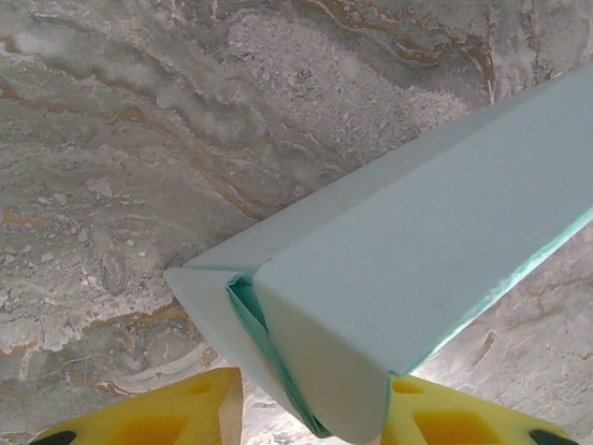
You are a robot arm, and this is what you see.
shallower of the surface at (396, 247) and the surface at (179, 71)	the surface at (396, 247)
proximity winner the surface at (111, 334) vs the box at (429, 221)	the box at (429, 221)
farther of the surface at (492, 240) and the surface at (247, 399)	the surface at (247, 399)
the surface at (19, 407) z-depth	0.16 meters
